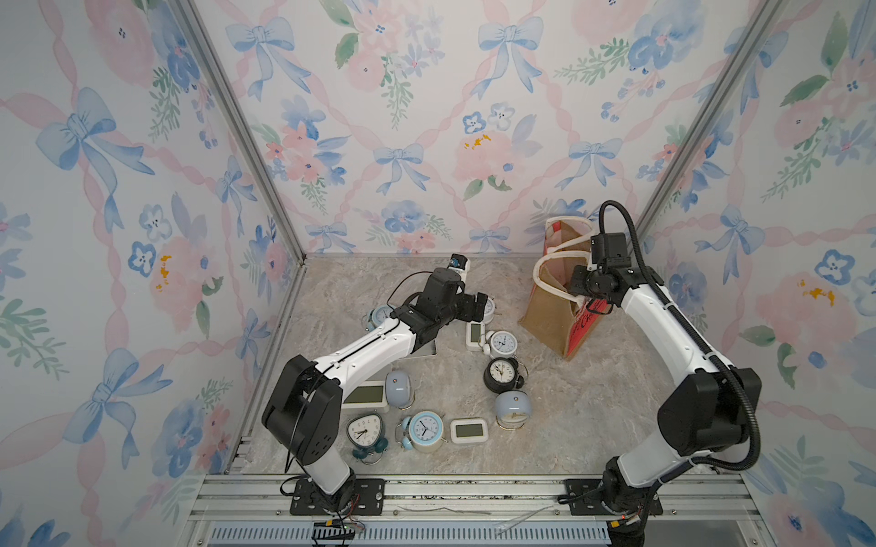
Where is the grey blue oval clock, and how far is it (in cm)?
(398, 386), 83.1 cm
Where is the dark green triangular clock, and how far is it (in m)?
(365, 430), 0.809 m
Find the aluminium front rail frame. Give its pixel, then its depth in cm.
(415, 501), 76.5 cm
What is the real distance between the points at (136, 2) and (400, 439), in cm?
99.2
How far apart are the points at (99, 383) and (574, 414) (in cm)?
95.7
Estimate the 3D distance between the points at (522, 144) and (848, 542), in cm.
103.0
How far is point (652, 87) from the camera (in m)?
0.842
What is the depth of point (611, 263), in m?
0.663
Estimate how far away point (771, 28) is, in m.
0.714
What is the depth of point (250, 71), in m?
0.813
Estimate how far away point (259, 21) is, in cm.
73.9
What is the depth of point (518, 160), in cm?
99.1
